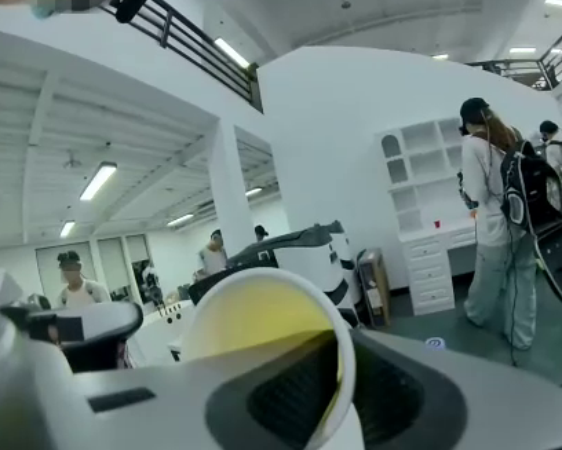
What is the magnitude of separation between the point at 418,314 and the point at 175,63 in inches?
123.63

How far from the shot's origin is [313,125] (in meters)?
2.409

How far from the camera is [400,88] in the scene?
6.118ft

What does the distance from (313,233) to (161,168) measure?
9.351 feet

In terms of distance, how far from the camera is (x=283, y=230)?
16.703ft

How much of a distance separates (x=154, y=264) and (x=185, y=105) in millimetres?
5146

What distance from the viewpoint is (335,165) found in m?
2.308

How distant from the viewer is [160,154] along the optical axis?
2766mm

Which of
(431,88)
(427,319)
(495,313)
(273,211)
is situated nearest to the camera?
(495,313)

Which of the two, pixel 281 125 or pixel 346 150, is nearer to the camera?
pixel 346 150

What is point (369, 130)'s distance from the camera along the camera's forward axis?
207.6 cm

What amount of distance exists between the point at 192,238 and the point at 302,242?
5.415 meters

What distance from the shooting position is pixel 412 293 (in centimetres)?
153.2

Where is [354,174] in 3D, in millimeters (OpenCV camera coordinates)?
(812, -588, 2202)

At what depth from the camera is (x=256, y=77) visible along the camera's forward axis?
2832 mm

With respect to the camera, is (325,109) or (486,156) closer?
(486,156)

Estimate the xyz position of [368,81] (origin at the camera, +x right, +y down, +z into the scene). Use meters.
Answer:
(0.942, -1.745, 2.038)
